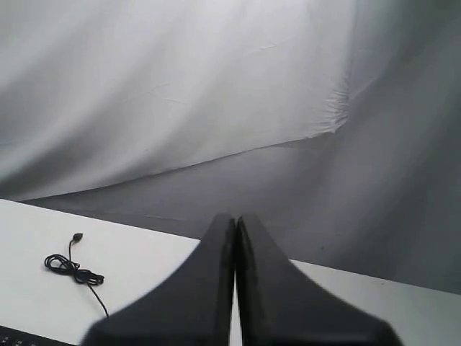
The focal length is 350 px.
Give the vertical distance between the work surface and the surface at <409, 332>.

approx. 0.0 in

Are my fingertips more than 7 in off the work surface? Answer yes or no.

yes

